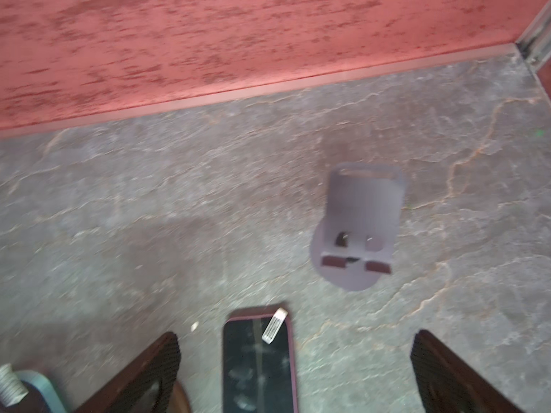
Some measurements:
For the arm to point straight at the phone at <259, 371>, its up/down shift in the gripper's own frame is 5.9 in down.
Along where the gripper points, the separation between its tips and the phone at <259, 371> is 3.2 in.
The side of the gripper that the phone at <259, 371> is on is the left.
